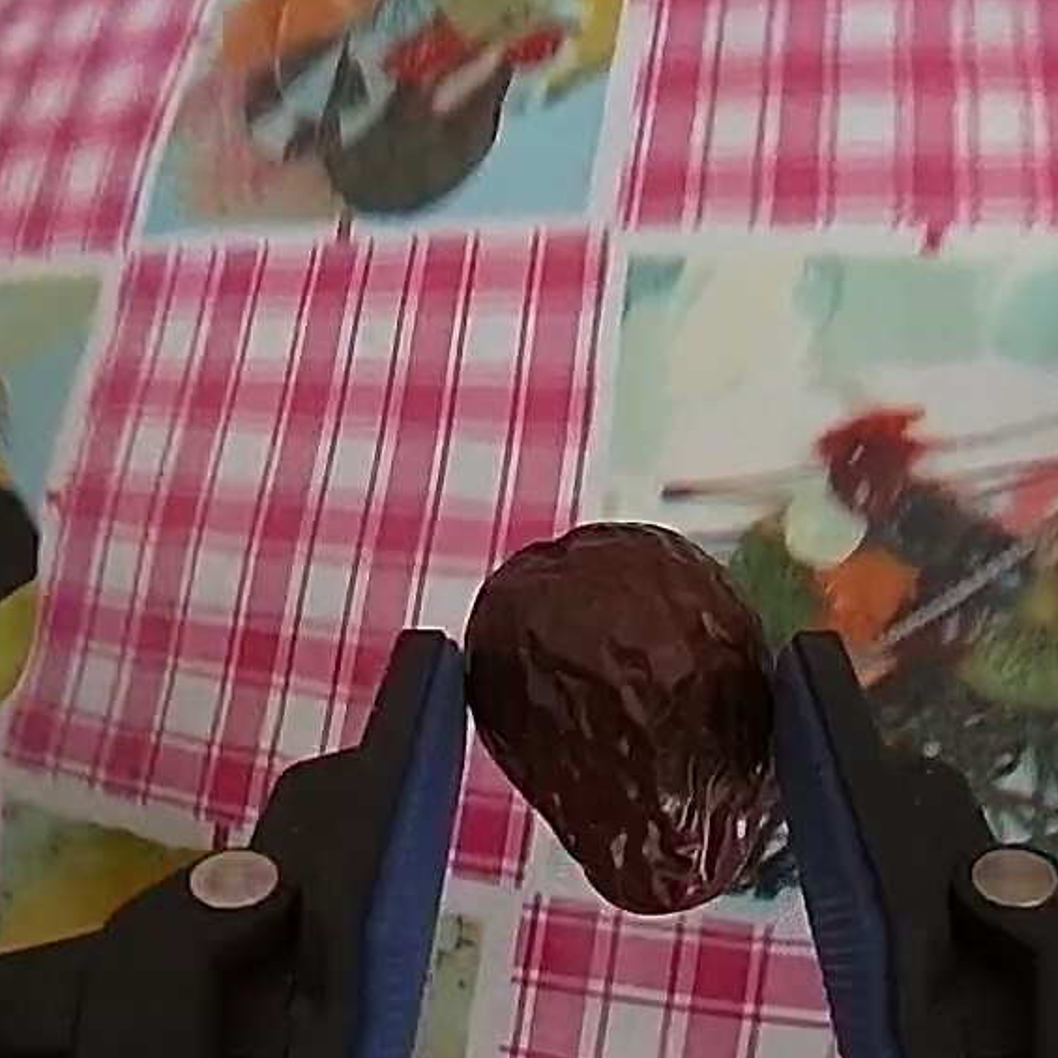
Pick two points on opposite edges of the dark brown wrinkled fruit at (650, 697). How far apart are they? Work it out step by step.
Real size ~ 3.0 cm
Opposite edges: (525, 795), (756, 616)
Size in the image = sqrt((756 - 525)**2 + (795 - 616)**2) = 292 px
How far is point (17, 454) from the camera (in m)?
0.25
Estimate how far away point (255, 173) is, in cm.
25.5
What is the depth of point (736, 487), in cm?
19.9
